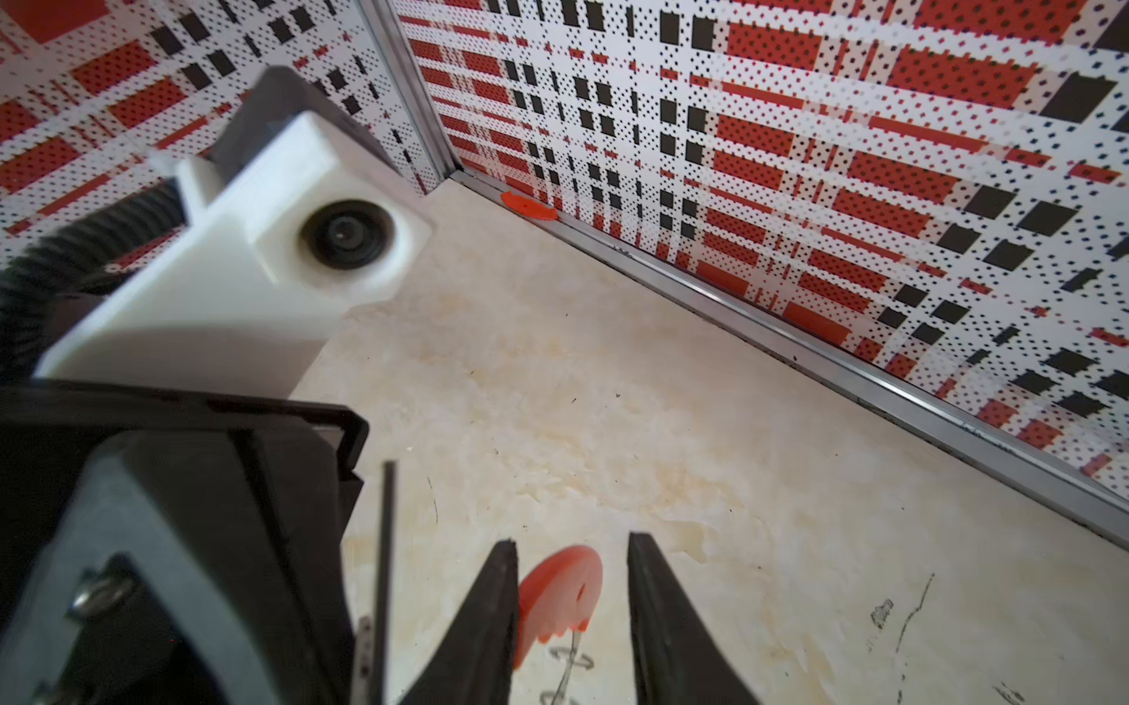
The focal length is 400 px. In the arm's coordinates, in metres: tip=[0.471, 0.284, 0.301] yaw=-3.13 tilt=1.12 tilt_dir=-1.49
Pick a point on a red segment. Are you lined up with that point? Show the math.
Red segment: pixel (982, 81)
Spot straight below the gripper: (587, 597)
Gap right in the picture ≈ 0.246 m
Gap up in the picture ≈ 0.241 m
Picture right, in the arm's axes = (cos(yaw), sin(yaw)) = (cos(-3.13), sin(-3.13)) = (-1.000, -0.012)
Picture up, in the arm's axes = (-sin(yaw), cos(yaw)) = (0.012, -1.000)
Move = gap right × picture right + gap up × picture up = 0.246 × (-1.000, -0.012) + 0.241 × (0.012, -1.000) = (-0.243, -0.244) m
Target = tip + move = (0.471, 0.284) + (-0.243, -0.244) = (0.228, 0.040) m
Length of the move = √((-0.243)² + (-0.244)²) = 0.344 m
Lined up (within 0.02 m)? 0.344 ≥ 0.02, so no
